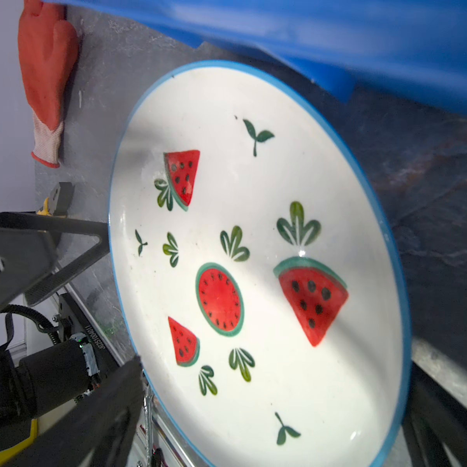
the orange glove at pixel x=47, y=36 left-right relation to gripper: Left
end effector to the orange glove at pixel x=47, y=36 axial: 11 inches
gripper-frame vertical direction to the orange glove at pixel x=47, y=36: Up
